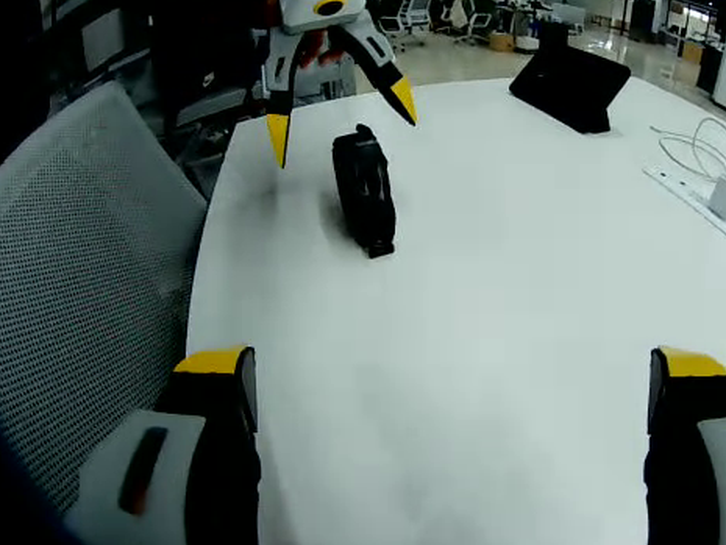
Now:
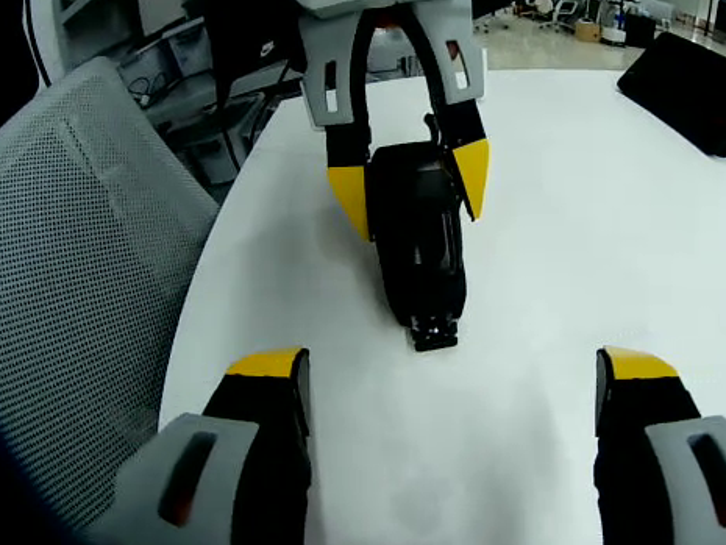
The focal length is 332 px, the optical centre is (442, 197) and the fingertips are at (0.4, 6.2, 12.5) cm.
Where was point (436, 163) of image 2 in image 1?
[371, 140]
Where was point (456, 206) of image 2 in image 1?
[385, 163]
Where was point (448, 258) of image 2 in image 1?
[383, 194]
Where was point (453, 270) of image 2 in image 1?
[387, 201]
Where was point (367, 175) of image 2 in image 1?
[333, 156]
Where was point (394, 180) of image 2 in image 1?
[347, 152]
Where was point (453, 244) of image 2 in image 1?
[385, 187]
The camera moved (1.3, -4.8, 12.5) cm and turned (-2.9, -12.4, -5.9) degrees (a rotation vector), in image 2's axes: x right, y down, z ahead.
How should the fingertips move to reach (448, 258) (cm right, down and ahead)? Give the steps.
Same point in image 1: (383, 194)
Lens distortion: small
Without the rotation = (383, 194) rotated by (2.9, 12.4, 5.9) degrees = (457, 175)
Parallax in y = 175 - 258 = -83 px
Pixels from centre = 175 - 197 = -22 px
Depth = (focal length × move down - pixels from centre × move ahead) / parallax = (332 × (-4.8) - (-22) × 12.5) / (-83) = (-1593.6 - (-275)) / (-83) = -1318.6 / (-83) = 15.9 cm
Right of the camera = (x - centre x) × depth / focal length = (448 - 442) × 15.9 / 332 = 0.3 cm
Down from the camera = (y - centre y) × depth / focal length = (258 - 197) × 15.9 / 332 = 2.9 cm
From the fingertips = (right, down, depth) - fingertips = (0.3, 2.9, 15.9) - (0.4, 6.2, 12.5) = (-0.1, -3.3, 3.4) cm
Between the fingers? no
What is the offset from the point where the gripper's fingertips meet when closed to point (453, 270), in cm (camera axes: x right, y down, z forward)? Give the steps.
Same point in image 1: (387, 201)
Lens distortion: small
Without the rotation = (387, 201) rotated by (2.9, 12.4, 5.9) degrees = (460, 182)
Parallax in y = 182 - 270 = -88 px
Pixels from centre = 182 - 197 = -15 px
Depth = (focal length × move down - pixels from centre × move ahead) / parallax = (332 × (-4.8) - (-15) × 12.5) / (-88) = (-1593.6 - (-187.5)) / (-88) = -1406.1 / (-88) = 16.0 cm
Right of the camera = (x - centre x) × depth / focal length = (453 - 442) × 16.0 / 332 = 0.5 cm
Down from the camera = (y - centre y) × depth / focal length = (270 - 197) × 16.0 / 332 = 3.5 cm
From the fingertips = (right, down, depth) - fingertips = (0.5, 3.5, 16.0) - (0.4, 6.2, 12.5) = (0.1, -2.7, 3.5) cm
Between the fingers? no
